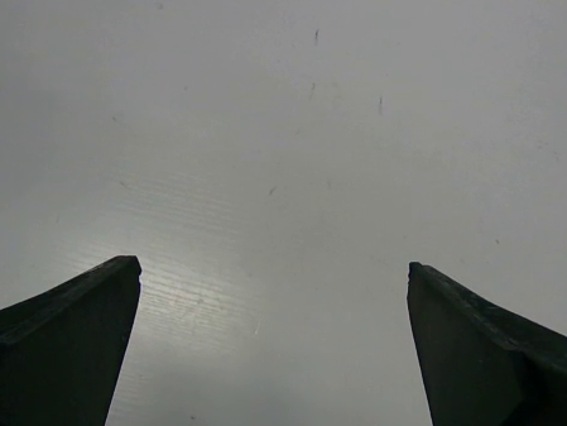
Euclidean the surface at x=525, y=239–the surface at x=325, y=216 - 185 mm
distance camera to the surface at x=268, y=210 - 403 mm
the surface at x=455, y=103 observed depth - 461 mm
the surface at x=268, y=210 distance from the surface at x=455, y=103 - 209 mm
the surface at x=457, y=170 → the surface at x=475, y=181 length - 19 mm
